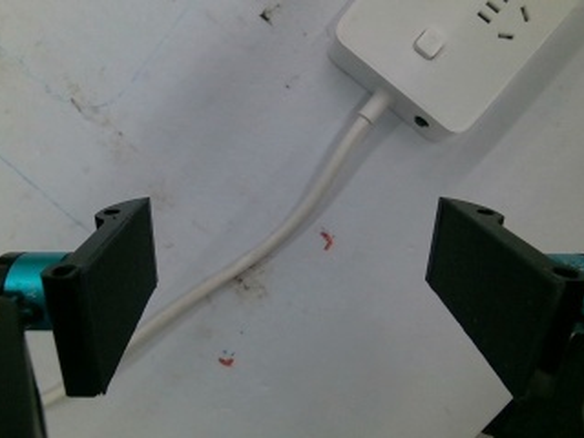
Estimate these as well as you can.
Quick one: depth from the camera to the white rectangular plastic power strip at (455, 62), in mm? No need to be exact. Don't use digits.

two hundred five millimetres

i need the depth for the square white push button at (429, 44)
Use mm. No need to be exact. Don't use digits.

two hundred two millimetres

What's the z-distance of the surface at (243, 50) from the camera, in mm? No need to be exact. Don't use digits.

two hundred thirty-one millimetres

